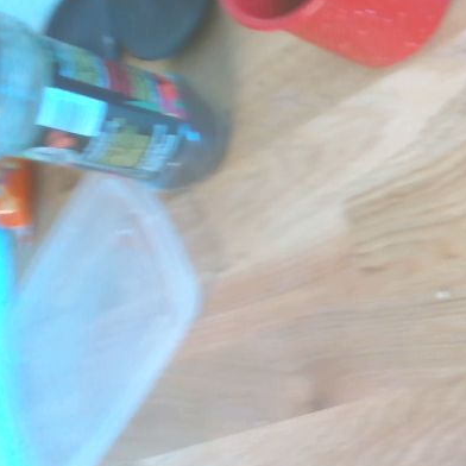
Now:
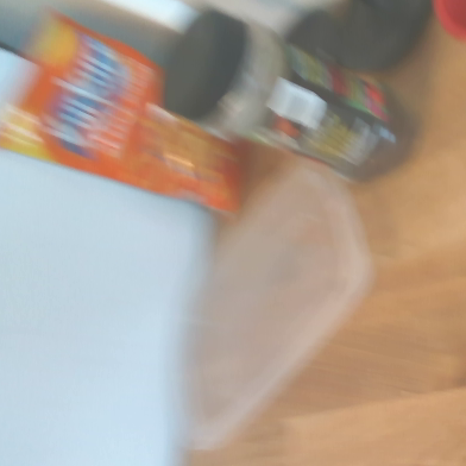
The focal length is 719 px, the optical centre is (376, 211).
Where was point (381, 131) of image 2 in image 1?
[181, 131]
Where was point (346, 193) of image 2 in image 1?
[157, 202]
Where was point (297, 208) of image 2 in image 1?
[104, 222]
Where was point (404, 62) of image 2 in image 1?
[198, 45]
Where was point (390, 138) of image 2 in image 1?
[194, 138]
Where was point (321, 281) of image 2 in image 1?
[145, 304]
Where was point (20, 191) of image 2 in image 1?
out of view
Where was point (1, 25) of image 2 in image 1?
out of view
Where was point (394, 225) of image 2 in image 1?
[216, 236]
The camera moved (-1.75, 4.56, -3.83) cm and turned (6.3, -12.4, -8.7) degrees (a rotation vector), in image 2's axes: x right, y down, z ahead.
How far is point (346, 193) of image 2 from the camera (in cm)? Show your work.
Same point in image 1: (157, 202)
Lens distortion: small
With the camera's turn undone = (157, 202) rotated by (-6.3, 12.4, 8.7) degrees = (316, 260)
Parallax in y = 260 − 193 = 67 px
Pixels from centre = 260 − 211 = 49 px
Depth = (focal length × move down − pixels from centre × move ahead) / parallax = (719 × 4.56 − 49 × (-3.83)) / 67 = (3278.64 − (-187.67)) / 67 = 3466.31 / 67 = 51.7 cm
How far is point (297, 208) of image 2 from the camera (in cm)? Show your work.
Same point in image 1: (104, 222)
Lens distortion: small
With the camera's turn undone = (104, 222) rotated by (-6.3, 12.4, 8.7) degrees = (265, 271)
Parallax in y = 271 − 208 = 63 px
Pixels from centre = 271 − 211 = 60 px
Depth = (focal length × move down − pixels from centre × move ahead) / parallax = (719 × 4.56 − 60 × (-3.83)) / 63 = (3278.64 − (-229.8)) / 63 = 3508.44 / 63 = 55.7 cm
